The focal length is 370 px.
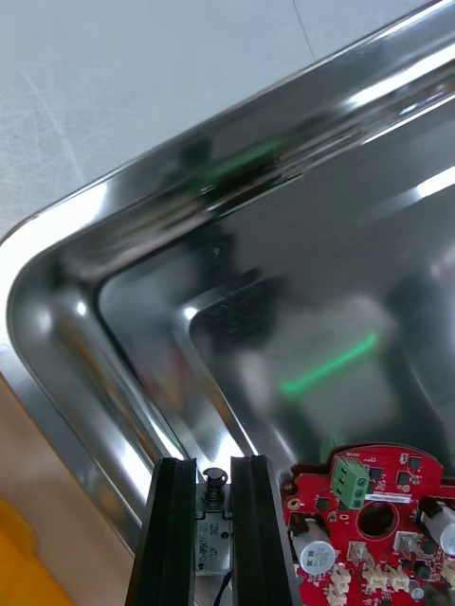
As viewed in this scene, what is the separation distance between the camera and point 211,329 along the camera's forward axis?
0.154 metres

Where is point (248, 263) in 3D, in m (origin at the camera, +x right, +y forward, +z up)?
(0.012, 0.148, 0.012)

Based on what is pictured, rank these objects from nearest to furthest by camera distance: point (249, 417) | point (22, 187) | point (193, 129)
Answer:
point (193, 129) → point (22, 187) → point (249, 417)

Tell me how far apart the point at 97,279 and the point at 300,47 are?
113mm

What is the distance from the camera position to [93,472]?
0.447ft

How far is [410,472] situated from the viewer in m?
0.172

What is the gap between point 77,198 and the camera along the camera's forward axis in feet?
0.359

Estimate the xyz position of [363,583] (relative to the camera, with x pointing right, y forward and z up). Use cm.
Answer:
(6.8, 17.3, -13.6)

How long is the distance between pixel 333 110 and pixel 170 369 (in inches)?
4.45

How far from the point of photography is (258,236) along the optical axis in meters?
0.145

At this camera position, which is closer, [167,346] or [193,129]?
[193,129]

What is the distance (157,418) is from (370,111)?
14.7 centimetres

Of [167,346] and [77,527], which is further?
[77,527]

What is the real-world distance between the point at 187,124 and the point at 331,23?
0.202 ft

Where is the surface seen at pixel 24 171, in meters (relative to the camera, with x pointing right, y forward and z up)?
(-0.072, 0.137, 0.045)

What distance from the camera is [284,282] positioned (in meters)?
0.151

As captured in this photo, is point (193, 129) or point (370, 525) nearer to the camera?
point (193, 129)

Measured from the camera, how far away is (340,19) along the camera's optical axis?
0.129 m

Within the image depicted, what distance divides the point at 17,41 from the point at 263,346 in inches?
5.63

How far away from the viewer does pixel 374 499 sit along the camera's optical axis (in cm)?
17.2

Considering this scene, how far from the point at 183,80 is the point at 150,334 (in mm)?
96

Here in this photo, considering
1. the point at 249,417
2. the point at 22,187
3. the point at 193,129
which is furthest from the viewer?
the point at 249,417

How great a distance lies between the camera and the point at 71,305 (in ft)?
0.470
